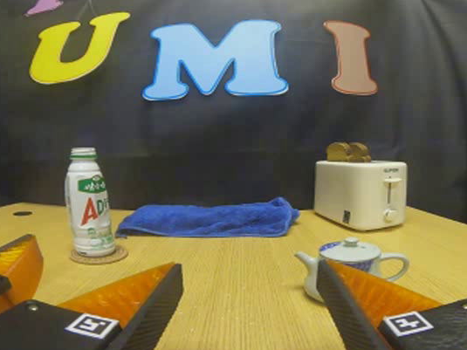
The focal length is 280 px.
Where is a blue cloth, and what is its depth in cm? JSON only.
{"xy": [249, 219], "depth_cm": 53.6}
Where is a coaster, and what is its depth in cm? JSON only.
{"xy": [116, 254], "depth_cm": 36.9}
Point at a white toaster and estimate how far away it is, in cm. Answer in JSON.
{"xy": [360, 187], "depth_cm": 46.8}
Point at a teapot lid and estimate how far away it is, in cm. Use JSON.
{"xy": [349, 250], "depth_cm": 24.2}
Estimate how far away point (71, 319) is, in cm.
6.8
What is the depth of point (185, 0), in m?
0.69
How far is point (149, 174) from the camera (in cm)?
69.5
